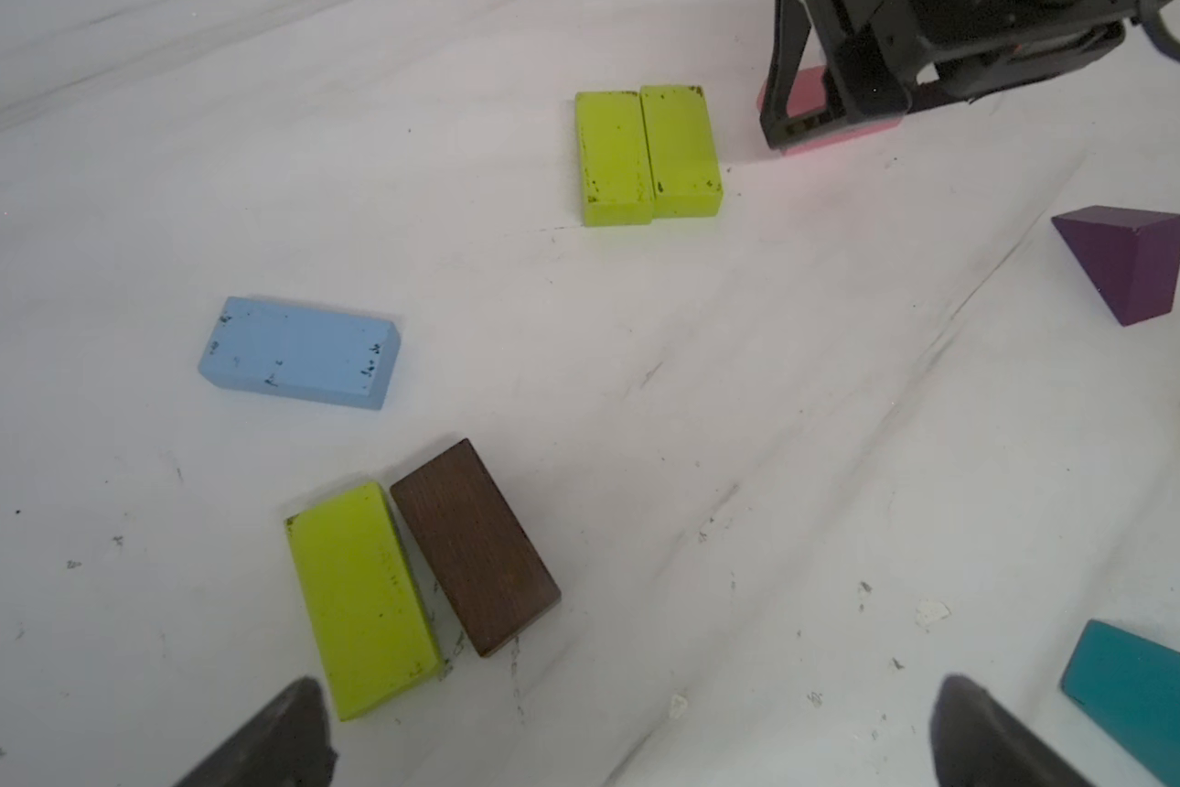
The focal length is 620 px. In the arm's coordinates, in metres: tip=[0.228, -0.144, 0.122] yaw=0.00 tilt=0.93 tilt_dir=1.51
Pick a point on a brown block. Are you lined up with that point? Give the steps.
Brown block: pixel (474, 546)
Where the gripper would land if lowered vertically: (594, 707)
Offset right in the picture ≈ -0.040 m
Offset up in the picture ≈ 0.043 m
Picture right, in the arm's axes = (cos(yaw), sin(yaw)) = (cos(0.00), sin(0.00)) = (1.000, 0.000)
Picture up, in the arm's axes = (-sin(yaw), cos(yaw)) = (0.000, 1.000)
Move = offset right * picture right + offset up * picture up = -0.040 * (1.000, 0.000) + 0.043 * (0.000, 1.000) = (-0.040, 0.043) m
Goal = tip + move = (0.228, -0.144) + (-0.040, 0.043) = (0.188, -0.101) m
Distance to move = sqrt((-0.040)^2 + 0.043^2) = 0.059 m
Lined up (within 0.02 m)? 0.059 >= 0.02, so no
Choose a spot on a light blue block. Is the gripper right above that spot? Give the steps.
Light blue block: pixel (300, 350)
Where the gripper would land if lowered vertically: (594, 707)
Offset right in the picture ≈ -0.108 m
Offset up in the picture ≈ 0.106 m
Picture right, in the arm's axes = (cos(yaw), sin(yaw)) = (cos(0.00), sin(0.00)) = (1.000, 0.000)
Picture up, in the arm's axes = (-sin(yaw), cos(yaw)) = (0.000, 1.000)
Move = offset right * picture right + offset up * picture up = -0.108 * (1.000, 0.000) + 0.106 * (0.000, 1.000) = (-0.108, 0.106) m
Goal = tip + move = (0.228, -0.144) + (-0.108, 0.106) = (0.120, -0.038) m
Distance to move = sqrt((-0.108)^2 + 0.106^2) = 0.151 m
Lined up (within 0.02 m)? 0.151 >= 0.02, so no
